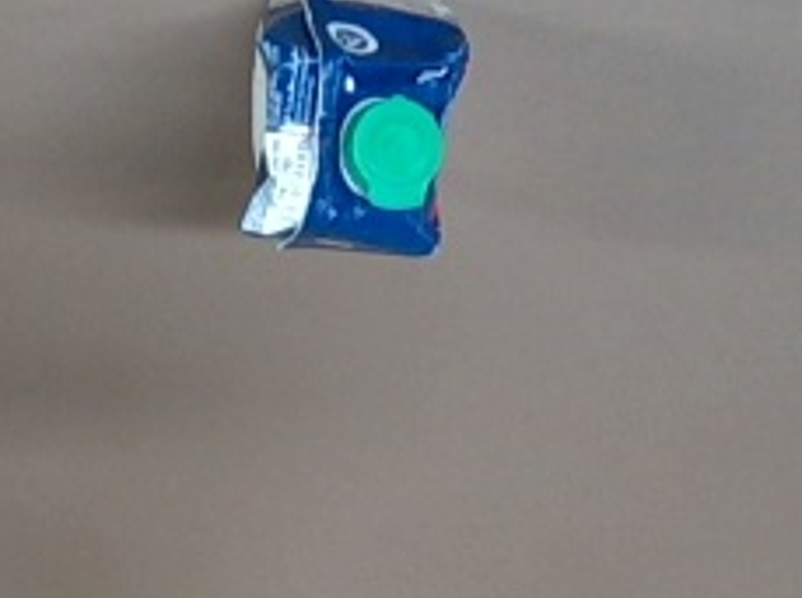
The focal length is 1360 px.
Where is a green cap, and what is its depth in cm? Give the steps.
Pixel: (393, 138)
Endpoints: (392, 99), (392, 208)
Apparent size = 208 - 99 = 109 px
Actual size: about 3.4 cm
Depth = focal length * actual size / apparent size = 1360 * 3.4 / 109 = 42.4 cm
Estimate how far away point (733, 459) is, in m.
0.67
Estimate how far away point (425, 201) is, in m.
0.43
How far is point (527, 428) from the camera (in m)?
0.67
